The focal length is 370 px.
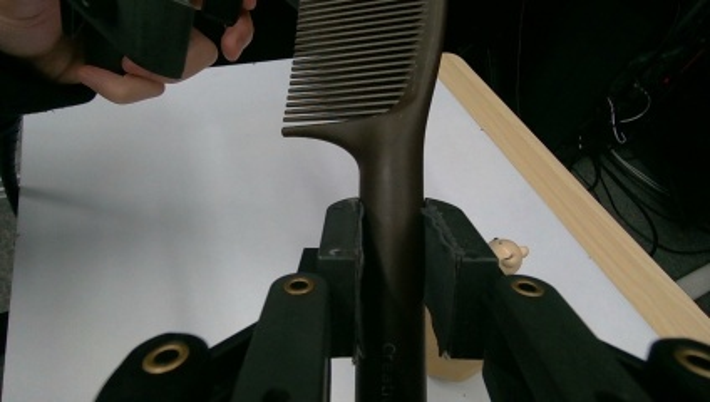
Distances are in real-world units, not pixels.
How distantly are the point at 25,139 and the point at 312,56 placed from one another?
1.394 ft

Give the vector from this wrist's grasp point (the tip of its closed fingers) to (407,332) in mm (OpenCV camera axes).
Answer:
(3, 23, -30)

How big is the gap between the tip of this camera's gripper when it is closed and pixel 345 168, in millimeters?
295

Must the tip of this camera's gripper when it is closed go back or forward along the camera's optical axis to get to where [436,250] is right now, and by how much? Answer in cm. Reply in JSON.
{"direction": "back", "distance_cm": 3.3}

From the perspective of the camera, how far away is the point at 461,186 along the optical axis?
1.340 ft

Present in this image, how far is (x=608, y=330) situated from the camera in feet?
1.084

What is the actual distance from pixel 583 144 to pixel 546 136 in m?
0.218

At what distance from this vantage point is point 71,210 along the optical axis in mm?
331

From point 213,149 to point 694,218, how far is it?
1.806 metres

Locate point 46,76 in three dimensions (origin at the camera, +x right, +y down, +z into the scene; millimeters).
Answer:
(-175, -71, 205)

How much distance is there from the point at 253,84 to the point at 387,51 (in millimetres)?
415

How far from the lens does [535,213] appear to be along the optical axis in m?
0.400

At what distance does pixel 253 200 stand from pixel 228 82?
189mm

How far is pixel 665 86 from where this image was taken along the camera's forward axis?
1353mm

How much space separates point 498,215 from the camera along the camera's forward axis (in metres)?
0.391

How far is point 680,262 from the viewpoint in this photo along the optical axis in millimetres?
1320

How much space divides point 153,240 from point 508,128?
1.480 feet

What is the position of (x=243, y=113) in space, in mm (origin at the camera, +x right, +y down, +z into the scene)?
(-132, -105, 433)

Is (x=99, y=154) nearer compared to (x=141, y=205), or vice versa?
(x=141, y=205)

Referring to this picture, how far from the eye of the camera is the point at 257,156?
39.7cm

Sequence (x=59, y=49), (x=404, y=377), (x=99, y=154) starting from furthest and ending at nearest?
(x=99, y=154) > (x=59, y=49) > (x=404, y=377)

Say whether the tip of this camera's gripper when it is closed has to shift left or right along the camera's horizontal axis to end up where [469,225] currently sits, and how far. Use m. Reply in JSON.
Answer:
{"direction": "right", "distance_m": 0.017}

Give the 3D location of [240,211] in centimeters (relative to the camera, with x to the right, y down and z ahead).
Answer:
(-11.1, 1.1, 35.3)

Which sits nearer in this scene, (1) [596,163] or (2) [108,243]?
(2) [108,243]

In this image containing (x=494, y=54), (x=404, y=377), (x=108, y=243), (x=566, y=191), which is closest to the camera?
(x=404, y=377)

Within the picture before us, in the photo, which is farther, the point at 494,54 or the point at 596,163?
the point at 596,163

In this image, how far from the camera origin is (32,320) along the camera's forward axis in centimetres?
27.4
